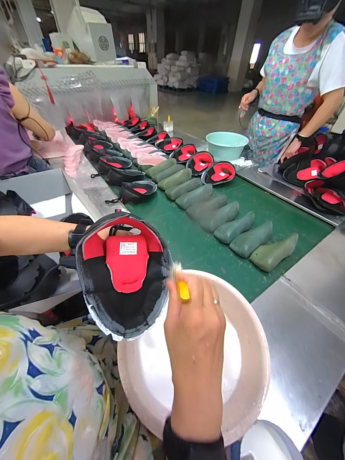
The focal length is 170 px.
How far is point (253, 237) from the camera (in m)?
0.70
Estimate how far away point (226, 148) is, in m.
1.30
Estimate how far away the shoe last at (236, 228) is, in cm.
79.3
